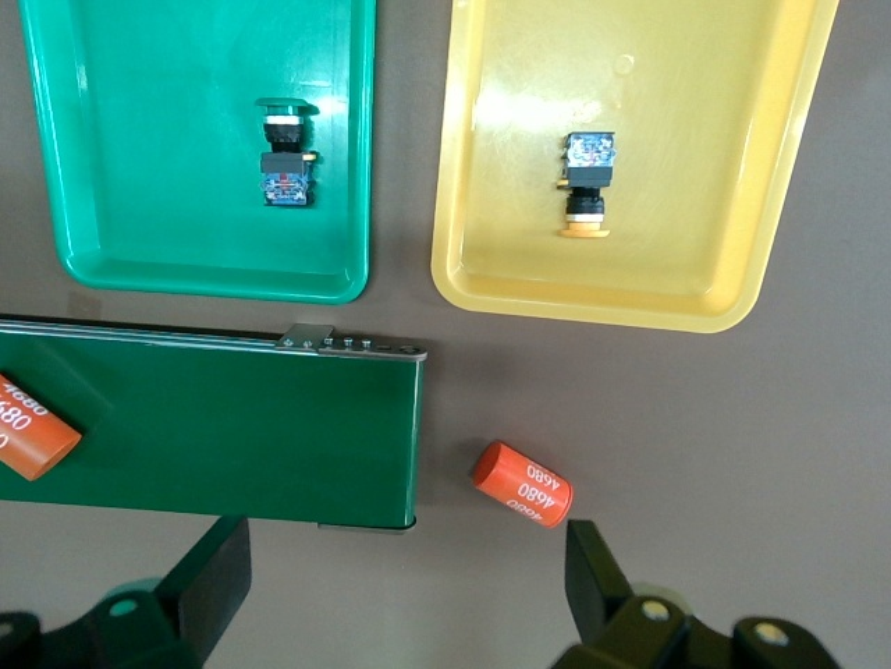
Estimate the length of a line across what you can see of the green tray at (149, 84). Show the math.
Physical span ≈ 25.0 cm
Edge pixels: (43, 151), (369, 151)
Span in the image = 369 − 43 = 326 px
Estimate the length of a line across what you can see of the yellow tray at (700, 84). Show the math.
Physical span ≈ 26.4 cm
Edge pixels: (443, 138), (791, 168)
Span in the image = √((791 − 443)² + (168 − 138)²) = 349 px
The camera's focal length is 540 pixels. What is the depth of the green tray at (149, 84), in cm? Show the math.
Depth = focal length × physical span / span in the image = 540 × 25.0 / 326 = 41.4 cm
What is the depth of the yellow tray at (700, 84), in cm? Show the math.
Depth = focal length × physical span / span in the image = 540 × 26.4 / 349 = 40.8 cm
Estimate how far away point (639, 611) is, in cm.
10.4
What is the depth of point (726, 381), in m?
0.482
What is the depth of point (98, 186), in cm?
44.0
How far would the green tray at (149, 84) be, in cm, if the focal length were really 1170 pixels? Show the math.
Depth = focal length × physical span / span in the image = 1170 × 25.0 / 326 = 89.7 cm
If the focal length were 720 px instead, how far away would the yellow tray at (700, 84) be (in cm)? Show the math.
Depth = focal length × physical span / span in the image = 720 × 26.4 / 349 = 54.5 cm
